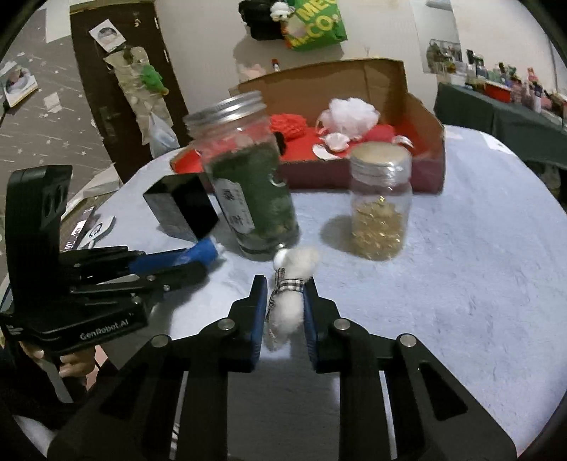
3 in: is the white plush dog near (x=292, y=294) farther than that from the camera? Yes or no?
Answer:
yes
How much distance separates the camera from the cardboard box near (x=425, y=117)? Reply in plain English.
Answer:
The cardboard box near (x=425, y=117) has a depth from the camera of 7.8 in.
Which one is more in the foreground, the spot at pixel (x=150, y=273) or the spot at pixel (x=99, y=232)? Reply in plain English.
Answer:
Of the spot at pixel (x=150, y=273) and the spot at pixel (x=99, y=232), the one in front from the camera's view is the spot at pixel (x=150, y=273).
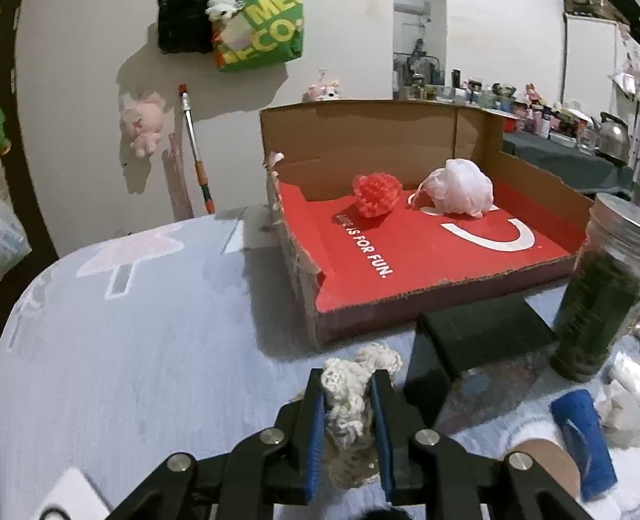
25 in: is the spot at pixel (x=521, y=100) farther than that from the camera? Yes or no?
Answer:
yes
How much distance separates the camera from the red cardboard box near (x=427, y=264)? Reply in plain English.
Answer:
The red cardboard box near (x=427, y=264) has a depth from the camera of 10.9 in.
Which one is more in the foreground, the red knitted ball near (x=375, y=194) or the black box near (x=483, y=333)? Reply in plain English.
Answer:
Of the red knitted ball near (x=375, y=194) and the black box near (x=483, y=333), the one in front from the camera's view is the black box.
